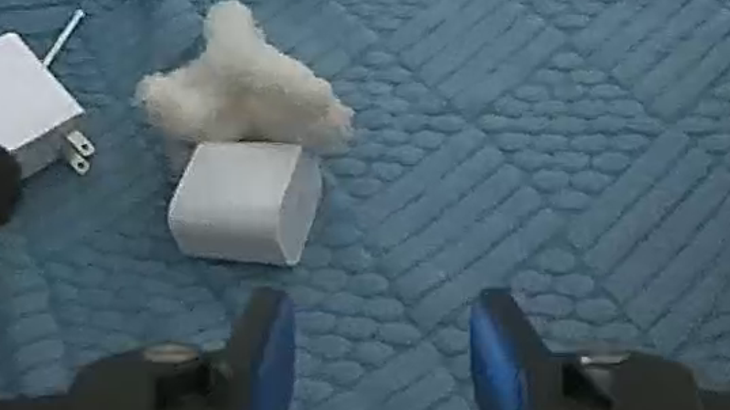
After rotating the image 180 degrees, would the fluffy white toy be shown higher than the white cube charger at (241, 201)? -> no
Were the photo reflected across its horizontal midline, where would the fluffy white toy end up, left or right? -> left
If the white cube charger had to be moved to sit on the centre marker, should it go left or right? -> right
